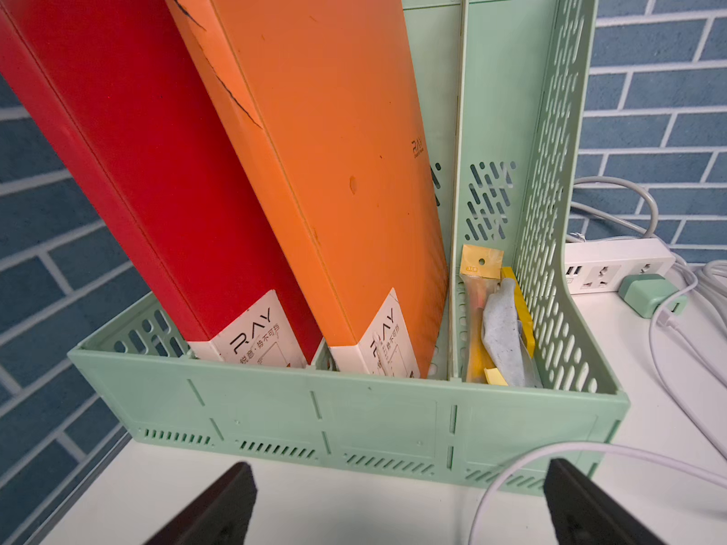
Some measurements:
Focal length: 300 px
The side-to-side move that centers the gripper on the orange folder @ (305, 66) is 4 cm left.
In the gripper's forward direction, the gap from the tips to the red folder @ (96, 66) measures 10 cm.
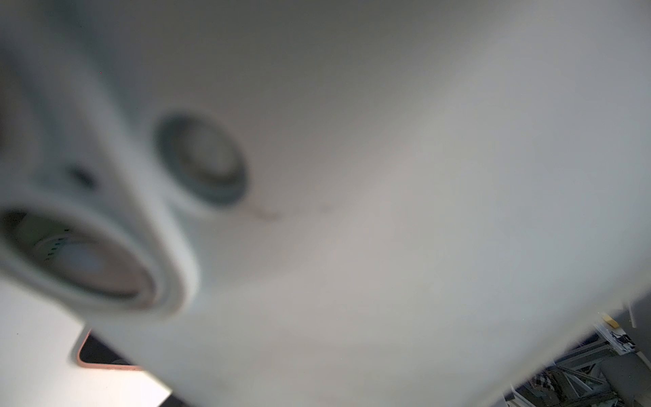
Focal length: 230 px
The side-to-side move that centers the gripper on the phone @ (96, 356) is 25 cm left.
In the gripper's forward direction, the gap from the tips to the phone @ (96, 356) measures 10 cm.
